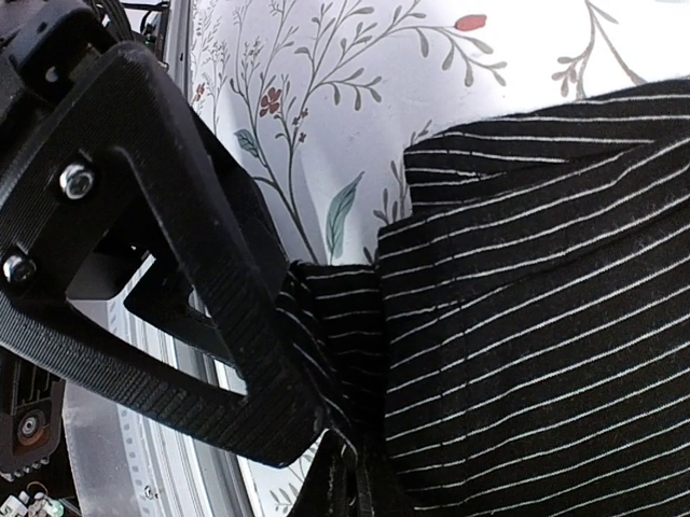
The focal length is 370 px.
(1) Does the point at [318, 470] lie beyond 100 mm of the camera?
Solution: Nope
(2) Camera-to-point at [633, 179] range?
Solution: ~64 mm
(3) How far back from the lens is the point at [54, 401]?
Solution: ~100 mm
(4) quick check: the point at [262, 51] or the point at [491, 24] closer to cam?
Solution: The point at [491, 24]
